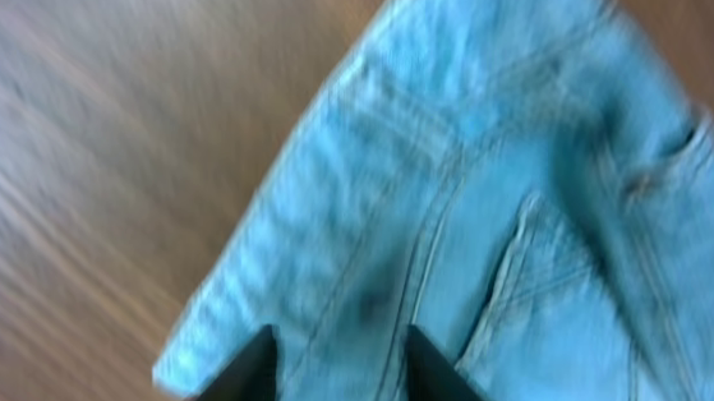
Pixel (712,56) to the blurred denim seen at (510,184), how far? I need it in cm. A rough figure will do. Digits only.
12
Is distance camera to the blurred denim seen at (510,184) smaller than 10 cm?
Nope.
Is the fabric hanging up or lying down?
Lying down
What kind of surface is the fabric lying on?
A brown wood-look surface
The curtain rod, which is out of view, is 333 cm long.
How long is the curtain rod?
333 cm
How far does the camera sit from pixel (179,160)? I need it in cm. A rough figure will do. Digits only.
16
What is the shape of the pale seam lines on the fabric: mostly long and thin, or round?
Long and thin
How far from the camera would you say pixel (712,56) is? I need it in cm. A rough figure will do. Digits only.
21
